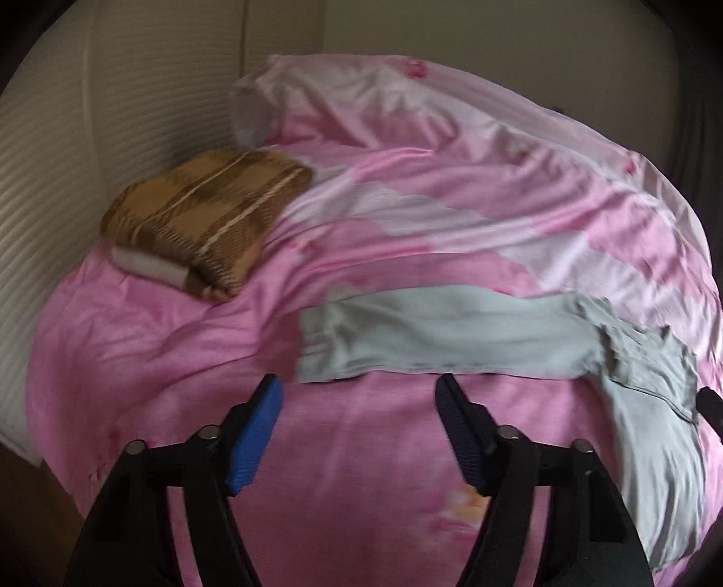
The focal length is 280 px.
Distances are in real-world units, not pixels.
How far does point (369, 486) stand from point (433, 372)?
0.092m

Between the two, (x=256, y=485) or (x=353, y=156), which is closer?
(x=256, y=485)

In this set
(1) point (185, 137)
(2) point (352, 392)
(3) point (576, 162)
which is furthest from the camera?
(1) point (185, 137)

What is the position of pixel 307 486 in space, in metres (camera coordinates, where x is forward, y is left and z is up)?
(0.136, 0.029, -0.104)

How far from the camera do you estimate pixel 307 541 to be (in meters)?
0.112

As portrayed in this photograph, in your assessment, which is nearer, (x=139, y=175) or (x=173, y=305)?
(x=173, y=305)

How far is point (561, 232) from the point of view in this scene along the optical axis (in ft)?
1.096

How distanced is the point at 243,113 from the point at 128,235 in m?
0.522

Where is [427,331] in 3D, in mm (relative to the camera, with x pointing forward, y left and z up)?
(208, -53, -19)

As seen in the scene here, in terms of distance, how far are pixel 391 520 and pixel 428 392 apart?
3.52 inches

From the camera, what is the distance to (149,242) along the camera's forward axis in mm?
215

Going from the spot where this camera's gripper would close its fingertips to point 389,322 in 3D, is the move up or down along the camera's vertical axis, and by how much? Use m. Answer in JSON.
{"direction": "up", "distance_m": 0.023}

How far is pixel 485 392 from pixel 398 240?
0.603ft

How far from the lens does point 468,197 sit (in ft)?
1.270

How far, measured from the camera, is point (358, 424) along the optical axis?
0.162 metres

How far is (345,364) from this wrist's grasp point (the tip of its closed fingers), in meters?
0.065

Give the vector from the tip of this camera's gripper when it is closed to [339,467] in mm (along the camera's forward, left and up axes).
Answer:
(13, 11, -59)

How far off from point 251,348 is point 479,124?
1.945 ft

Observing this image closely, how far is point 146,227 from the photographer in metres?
0.209

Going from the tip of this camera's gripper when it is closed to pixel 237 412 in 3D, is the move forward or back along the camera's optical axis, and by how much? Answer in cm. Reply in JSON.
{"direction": "back", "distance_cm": 4.6}

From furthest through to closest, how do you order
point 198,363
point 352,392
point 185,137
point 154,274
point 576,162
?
point 185,137
point 576,162
point 154,274
point 198,363
point 352,392

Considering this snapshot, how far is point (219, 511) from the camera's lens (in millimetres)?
45

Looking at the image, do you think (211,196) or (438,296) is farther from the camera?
(211,196)

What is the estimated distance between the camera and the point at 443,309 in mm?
224

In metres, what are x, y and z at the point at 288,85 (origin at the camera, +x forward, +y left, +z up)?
(0.442, 0.150, 0.476)

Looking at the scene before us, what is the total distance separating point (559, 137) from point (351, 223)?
55.6cm

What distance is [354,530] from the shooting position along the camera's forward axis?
0.117 m
